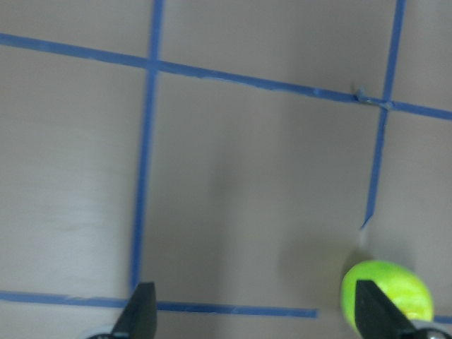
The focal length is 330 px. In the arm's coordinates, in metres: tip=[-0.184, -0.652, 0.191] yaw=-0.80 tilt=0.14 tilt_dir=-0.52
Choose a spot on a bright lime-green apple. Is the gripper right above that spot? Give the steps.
Bright lime-green apple: at (405, 289)
Where the gripper would land: (216, 212)
Offset right in the image ≈ 0.183 m
Offset up in the image ≈ -0.074 m
Image right, in the arm's axes = (cos(yaw), sin(yaw)) = (cos(-0.80), sin(-0.80)) = (0.697, -0.717)
Image up, in the arm's axes = (-sin(yaw), cos(yaw)) = (0.717, 0.697)
Move = offset right * image right + offset up * image up = 0.183 * (0.697, -0.717) + (-0.074) * (0.717, 0.697) = (0.074, -0.183) m
Target = tip + move = (-0.184, -0.652) + (0.074, -0.183) = (-0.110, -0.835) m
Distance to move = sqrt(0.074^2 + (-0.183)^2) = 0.197 m
Lined up (within 0.02 m)? 0.197 >= 0.02, so no
